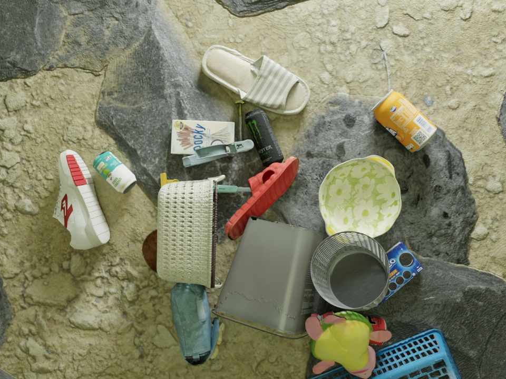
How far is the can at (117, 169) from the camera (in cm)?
114.5
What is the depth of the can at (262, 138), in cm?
113.8
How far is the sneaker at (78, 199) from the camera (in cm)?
113.8
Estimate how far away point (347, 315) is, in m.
1.099
